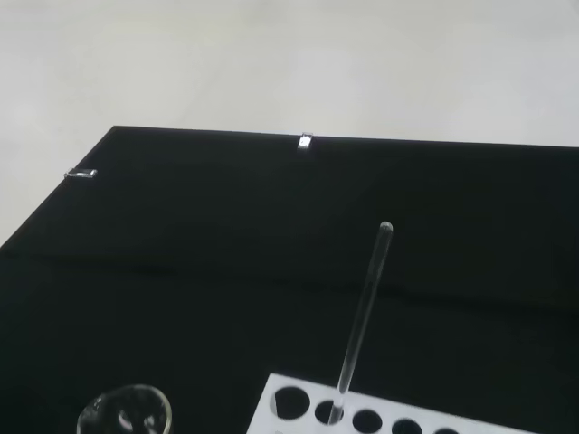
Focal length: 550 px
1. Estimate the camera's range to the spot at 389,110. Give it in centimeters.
~95.6 cm.
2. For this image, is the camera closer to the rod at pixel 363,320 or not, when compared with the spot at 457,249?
Yes.
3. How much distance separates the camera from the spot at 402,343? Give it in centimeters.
~56.3 cm.
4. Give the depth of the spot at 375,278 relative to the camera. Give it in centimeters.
~34.1 cm.
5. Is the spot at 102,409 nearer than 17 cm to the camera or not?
No.
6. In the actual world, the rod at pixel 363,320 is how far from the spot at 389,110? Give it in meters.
~0.657 m.
